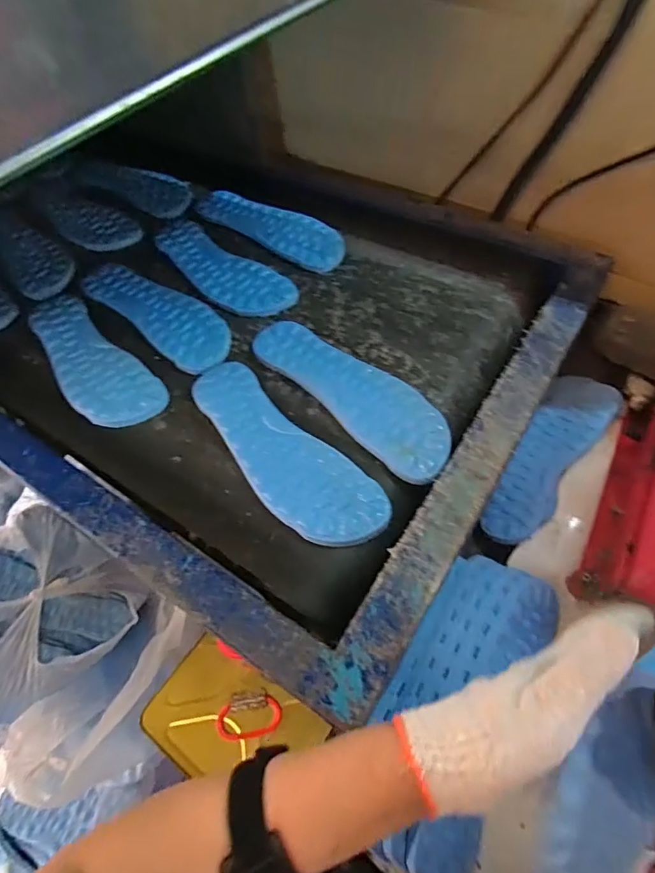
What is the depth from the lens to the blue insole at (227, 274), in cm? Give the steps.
Opposite edges: (156, 234), (285, 310)
Real size across the line of sight ≈ 19.4 cm
Apparent size = √((285 - 156)² + (310 - 234)²) = 150 px
Focal length ≈ 480 px
Depth = focal length × real size / apparent size = 480 × 19.4 / 150 = 62.1 cm
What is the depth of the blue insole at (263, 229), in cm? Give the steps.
Opposite edges: (206, 194), (342, 262)
Real size across the line of sight ≈ 21.1 cm
Apparent size = √((342 - 206)² + (262 - 194)²) = 152 px
Depth = focal length × real size / apparent size = 480 × 21.1 / 152 = 66.6 cm
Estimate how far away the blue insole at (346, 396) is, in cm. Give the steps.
Opposite edges: (274, 323), (444, 466)
Real size across the line of sight ≈ 23.1 cm
Apparent size = √((444 - 274)² + (466 - 323)²) = 222 px
Depth = focal length × real size / apparent size = 480 × 23.1 / 222 = 49.9 cm
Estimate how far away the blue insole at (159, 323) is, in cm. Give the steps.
Opposite edges: (102, 265), (223, 361)
Real size across the line of sight ≈ 18.9 cm
Apparent size = √((223 - 102)² + (361 - 265)²) = 154 px
Depth = focal length × real size / apparent size = 480 × 18.9 / 154 = 58.9 cm
